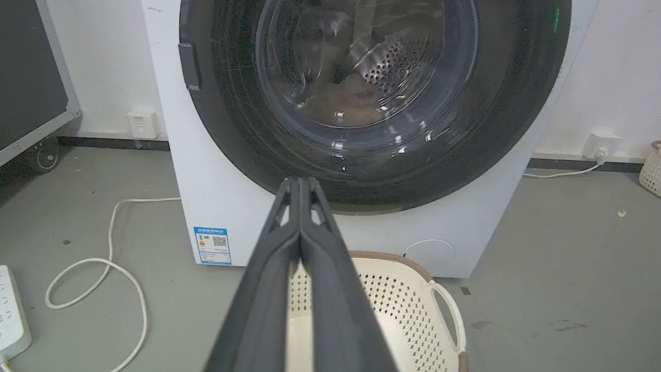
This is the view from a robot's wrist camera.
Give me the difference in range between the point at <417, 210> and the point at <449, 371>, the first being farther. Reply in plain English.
Taking the point at <449, 371> as the reference, the point at <417, 210> is farther away by 14.3 cm.

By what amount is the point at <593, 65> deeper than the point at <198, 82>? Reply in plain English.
The additional distance from the camera to the point at <593, 65>, beyond the point at <198, 82>, is 59.2 cm.

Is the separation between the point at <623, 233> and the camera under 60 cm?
nope

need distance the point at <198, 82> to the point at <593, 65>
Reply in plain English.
The Euclidean distance from the point at <198, 82> to the point at <593, 65> measures 122.1 cm.

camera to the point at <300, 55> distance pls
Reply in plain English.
The camera is separated from the point at <300, 55> by 44.9 cm.

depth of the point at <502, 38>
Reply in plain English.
From the look of it, the point at <502, 38> is 38.7 cm from the camera.

